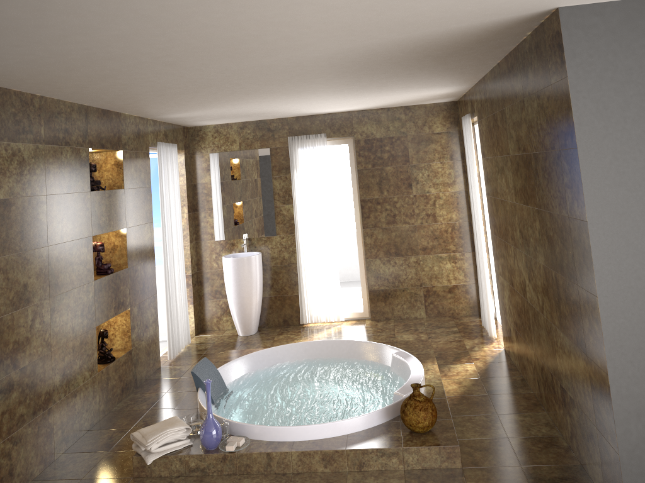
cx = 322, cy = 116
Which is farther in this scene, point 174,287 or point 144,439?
point 174,287

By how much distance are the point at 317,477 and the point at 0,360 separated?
2.02m

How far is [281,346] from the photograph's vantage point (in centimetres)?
507

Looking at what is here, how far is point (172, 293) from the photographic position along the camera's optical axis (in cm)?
573

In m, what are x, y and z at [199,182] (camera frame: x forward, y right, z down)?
(6.79, -1.54, 0.82)

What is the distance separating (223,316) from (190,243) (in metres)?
0.98

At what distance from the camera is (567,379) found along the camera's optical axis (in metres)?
3.21

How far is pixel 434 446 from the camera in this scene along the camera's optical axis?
10.5 feet

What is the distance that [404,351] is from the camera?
4632 millimetres

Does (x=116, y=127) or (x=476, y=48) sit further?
(x=116, y=127)

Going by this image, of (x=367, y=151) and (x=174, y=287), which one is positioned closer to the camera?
(x=174, y=287)

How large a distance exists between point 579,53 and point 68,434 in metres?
4.17

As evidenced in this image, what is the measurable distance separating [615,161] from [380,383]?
8.86 ft

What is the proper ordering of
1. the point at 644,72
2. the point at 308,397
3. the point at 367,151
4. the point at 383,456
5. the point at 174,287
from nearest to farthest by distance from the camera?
1. the point at 644,72
2. the point at 383,456
3. the point at 308,397
4. the point at 174,287
5. the point at 367,151

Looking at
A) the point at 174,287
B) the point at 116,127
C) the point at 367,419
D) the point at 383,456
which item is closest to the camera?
the point at 383,456

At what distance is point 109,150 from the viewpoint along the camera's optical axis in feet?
16.2

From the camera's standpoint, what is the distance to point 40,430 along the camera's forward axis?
11.7ft

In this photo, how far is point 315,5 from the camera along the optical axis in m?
2.38

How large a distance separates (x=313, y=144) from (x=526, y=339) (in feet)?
10.8

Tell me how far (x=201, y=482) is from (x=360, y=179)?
3800mm

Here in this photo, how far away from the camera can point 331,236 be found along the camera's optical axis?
21.3 ft

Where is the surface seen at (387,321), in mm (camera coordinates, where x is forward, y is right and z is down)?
(6343, 760, 2387)

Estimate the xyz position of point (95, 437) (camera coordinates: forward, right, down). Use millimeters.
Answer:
(3973, -1657, 2346)
